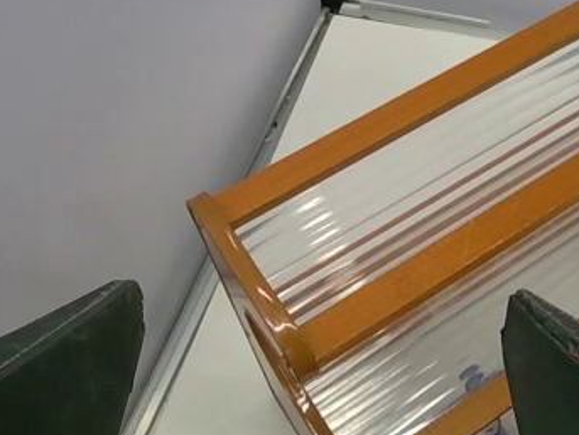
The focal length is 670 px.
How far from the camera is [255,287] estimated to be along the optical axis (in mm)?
290

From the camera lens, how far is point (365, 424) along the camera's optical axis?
1.797 feet

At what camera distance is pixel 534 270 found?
23.82 inches

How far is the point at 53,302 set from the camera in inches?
18.49

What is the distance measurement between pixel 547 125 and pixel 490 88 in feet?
0.128

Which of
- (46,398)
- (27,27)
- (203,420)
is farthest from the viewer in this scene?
(203,420)

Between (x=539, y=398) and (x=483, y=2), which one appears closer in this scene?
(x=539, y=398)

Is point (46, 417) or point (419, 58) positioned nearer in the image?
point (46, 417)

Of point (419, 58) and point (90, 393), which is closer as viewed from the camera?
point (90, 393)

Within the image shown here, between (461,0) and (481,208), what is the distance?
1.808 ft

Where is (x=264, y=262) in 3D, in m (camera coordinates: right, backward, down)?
(-0.011, -0.317, 0.021)

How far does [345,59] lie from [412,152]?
0.470m

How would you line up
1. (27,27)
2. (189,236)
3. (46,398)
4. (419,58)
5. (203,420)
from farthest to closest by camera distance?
(419,58) > (189,236) > (203,420) > (27,27) > (46,398)

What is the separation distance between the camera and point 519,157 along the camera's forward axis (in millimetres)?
335

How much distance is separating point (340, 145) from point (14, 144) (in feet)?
0.629

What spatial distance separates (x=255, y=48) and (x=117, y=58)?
25.3 centimetres

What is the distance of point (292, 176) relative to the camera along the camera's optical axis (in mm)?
338

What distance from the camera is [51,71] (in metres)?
0.411

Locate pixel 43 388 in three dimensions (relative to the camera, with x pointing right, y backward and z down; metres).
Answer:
(-0.038, -0.104, 0.026)

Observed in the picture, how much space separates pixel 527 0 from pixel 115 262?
0.554 meters

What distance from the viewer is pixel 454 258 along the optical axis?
306 millimetres

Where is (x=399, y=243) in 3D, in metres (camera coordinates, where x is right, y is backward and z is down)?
(0.053, -0.316, 0.013)

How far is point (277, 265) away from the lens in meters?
0.316
